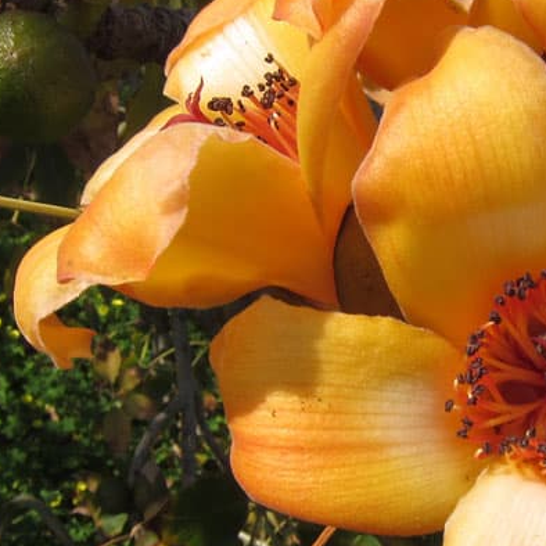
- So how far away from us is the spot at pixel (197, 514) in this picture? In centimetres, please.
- approximately 37.2 centimetres
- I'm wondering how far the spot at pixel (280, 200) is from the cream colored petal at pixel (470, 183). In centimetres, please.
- approximately 3.1 centimetres
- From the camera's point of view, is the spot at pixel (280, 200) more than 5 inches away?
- yes
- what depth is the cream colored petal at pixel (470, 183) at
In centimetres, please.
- approximately 22.6 centimetres
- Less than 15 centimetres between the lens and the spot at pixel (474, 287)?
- no
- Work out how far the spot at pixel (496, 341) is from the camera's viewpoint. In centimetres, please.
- approximately 25.3 centimetres
